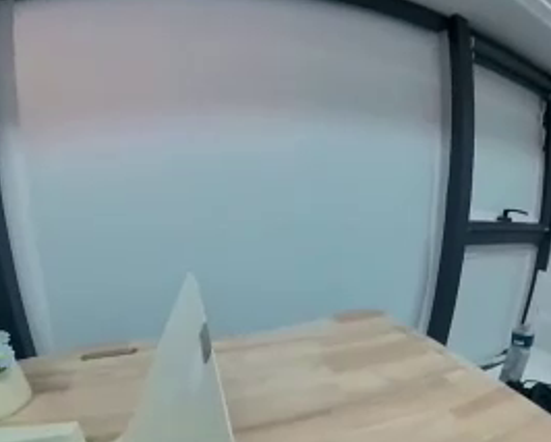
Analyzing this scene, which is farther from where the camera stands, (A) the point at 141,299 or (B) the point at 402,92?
(B) the point at 402,92

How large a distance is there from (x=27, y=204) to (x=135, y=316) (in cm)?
48.0

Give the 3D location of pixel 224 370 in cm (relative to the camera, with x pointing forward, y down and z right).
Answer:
(49.7, 26.0, -8.6)

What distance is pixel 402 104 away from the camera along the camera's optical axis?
3.788 ft

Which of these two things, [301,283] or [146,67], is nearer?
[146,67]

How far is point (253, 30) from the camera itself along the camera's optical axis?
0.948 metres

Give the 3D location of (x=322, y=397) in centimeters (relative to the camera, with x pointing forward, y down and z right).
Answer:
(42.8, 26.5, 7.9)

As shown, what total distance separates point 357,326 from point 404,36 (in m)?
1.083

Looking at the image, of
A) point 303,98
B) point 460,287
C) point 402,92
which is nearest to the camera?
point 303,98

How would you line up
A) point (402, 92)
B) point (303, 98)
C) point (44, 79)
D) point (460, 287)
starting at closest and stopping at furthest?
point (44, 79), point (303, 98), point (402, 92), point (460, 287)

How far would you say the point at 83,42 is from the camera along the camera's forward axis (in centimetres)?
78.0

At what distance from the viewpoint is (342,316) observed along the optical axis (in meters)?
0.749

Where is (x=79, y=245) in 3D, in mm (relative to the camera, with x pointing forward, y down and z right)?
(822, 50, -578)

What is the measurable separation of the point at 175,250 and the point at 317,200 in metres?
0.497

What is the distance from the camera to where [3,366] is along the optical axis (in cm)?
30.4

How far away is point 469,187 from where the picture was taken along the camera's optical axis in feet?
3.934

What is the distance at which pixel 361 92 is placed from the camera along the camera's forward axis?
3.580 ft

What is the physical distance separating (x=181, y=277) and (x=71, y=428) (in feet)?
2.246

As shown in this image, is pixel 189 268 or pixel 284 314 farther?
pixel 284 314

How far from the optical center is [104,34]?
2.620 feet

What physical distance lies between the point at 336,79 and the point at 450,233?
0.731m

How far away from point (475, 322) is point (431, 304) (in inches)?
14.23

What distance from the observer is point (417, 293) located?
1.286m
